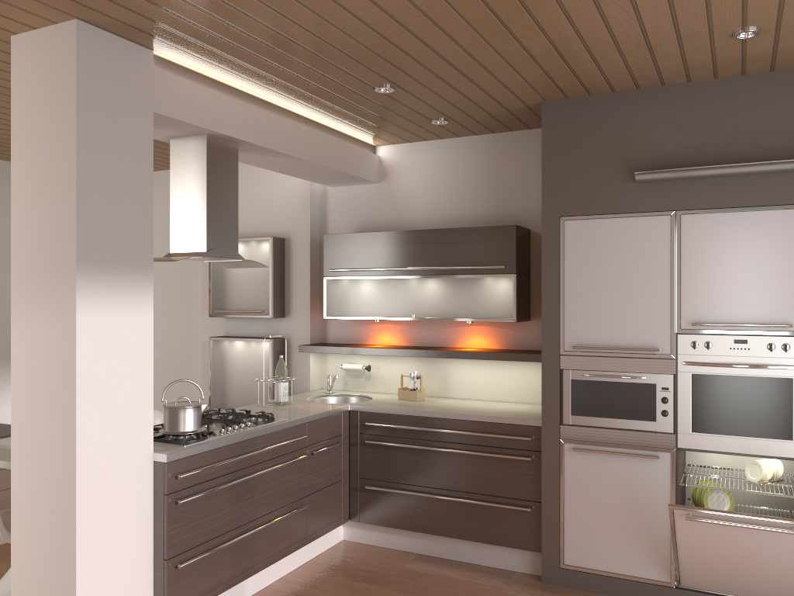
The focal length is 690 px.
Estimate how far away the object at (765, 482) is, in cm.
365.6
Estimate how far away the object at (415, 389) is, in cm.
468.6
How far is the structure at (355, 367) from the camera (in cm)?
502.9
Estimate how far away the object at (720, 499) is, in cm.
364.3
